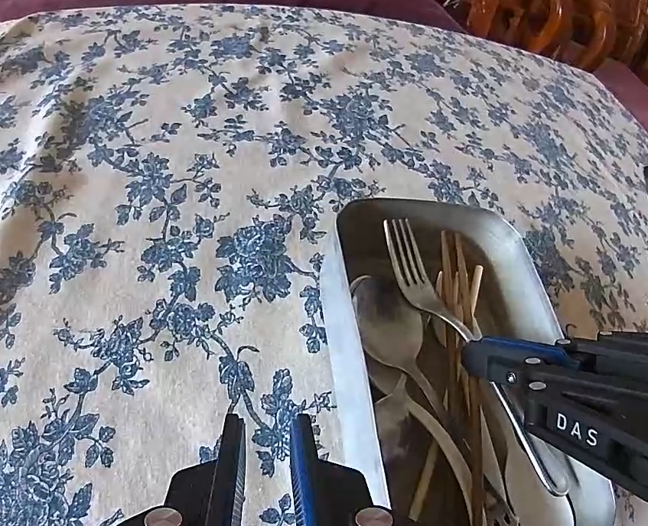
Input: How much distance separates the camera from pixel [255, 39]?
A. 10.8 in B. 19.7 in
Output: B
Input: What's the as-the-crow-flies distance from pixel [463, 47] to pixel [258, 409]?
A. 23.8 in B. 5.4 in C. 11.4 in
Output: A
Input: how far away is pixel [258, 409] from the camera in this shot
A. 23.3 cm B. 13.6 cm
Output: A
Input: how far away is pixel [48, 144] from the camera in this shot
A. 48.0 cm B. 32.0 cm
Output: B
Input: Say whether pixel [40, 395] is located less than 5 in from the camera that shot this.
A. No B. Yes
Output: A
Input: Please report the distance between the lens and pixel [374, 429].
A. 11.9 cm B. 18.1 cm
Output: B
